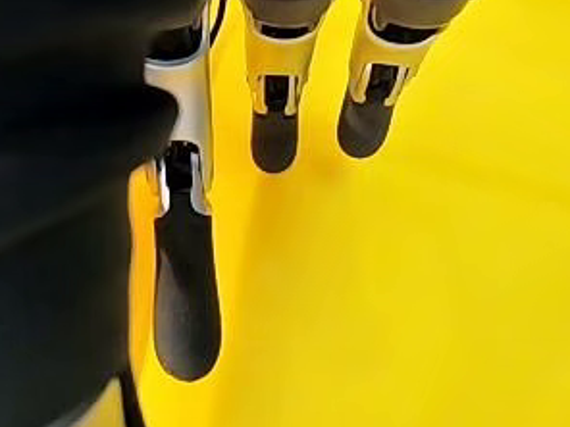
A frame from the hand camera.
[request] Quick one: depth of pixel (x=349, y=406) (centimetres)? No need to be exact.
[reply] 20 centimetres
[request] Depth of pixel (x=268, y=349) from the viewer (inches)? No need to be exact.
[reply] 8 inches
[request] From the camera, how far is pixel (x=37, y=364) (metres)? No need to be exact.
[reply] 0.06 metres
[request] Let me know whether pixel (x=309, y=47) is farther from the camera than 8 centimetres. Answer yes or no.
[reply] Yes
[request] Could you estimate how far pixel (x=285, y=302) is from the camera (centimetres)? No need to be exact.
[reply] 20 centimetres
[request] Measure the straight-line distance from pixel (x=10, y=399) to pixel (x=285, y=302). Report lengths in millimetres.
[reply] 142 millimetres
